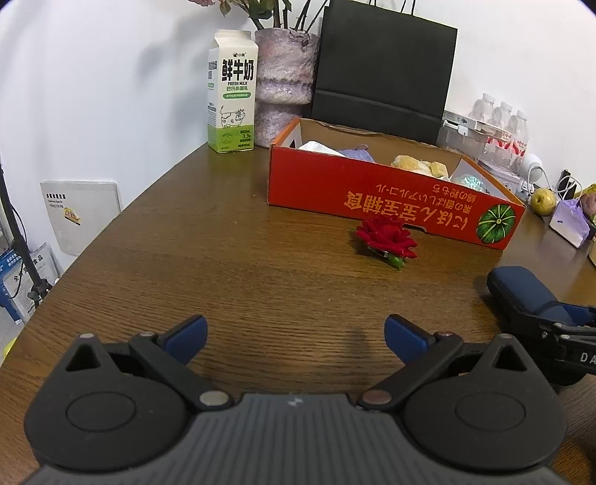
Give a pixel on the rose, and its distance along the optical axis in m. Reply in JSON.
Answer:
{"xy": [386, 239], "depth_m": 0.232}

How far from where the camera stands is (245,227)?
270 millimetres

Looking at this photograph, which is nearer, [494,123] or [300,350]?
[300,350]

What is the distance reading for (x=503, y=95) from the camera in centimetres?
46.6

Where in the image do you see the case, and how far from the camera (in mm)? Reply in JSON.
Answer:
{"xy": [525, 291], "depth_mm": 176}

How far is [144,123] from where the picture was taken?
58.7 cm

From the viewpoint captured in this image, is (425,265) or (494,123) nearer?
(425,265)

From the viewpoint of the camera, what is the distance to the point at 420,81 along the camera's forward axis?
1.333 ft

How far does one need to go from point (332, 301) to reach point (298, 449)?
0.160 m

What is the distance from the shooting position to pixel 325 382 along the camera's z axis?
0.479 ft

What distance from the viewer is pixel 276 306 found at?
0.629 feet

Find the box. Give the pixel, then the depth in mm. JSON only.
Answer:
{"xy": [387, 202], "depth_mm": 286}

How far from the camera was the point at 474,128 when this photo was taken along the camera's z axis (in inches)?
16.23

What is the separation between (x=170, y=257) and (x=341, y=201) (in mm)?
182

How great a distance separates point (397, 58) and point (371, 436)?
1.774ft

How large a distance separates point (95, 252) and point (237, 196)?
177mm

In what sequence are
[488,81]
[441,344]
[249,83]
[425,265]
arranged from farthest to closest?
[488,81]
[249,83]
[425,265]
[441,344]

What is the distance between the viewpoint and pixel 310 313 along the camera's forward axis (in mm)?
189

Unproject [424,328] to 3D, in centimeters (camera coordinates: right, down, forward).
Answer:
(9.5, 5.9, 18.5)

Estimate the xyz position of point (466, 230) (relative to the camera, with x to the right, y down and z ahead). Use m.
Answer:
(0.206, -0.021, 0.289)
